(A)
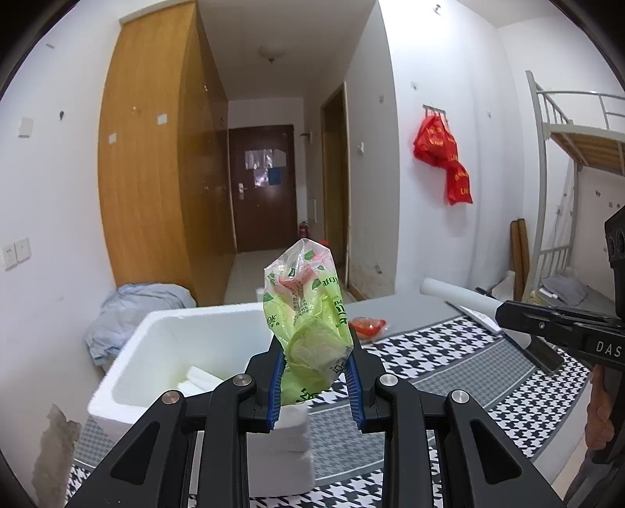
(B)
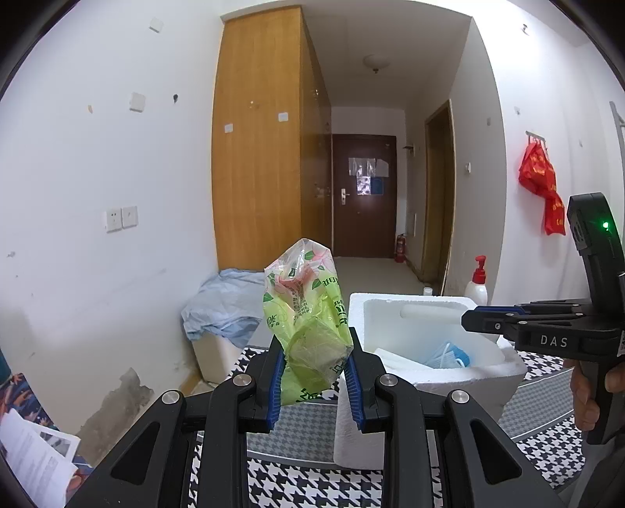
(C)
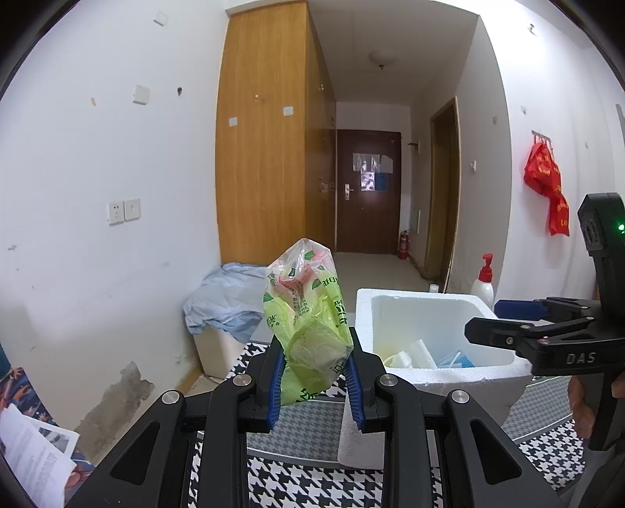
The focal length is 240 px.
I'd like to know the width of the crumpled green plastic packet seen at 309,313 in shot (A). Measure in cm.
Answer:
3.6cm
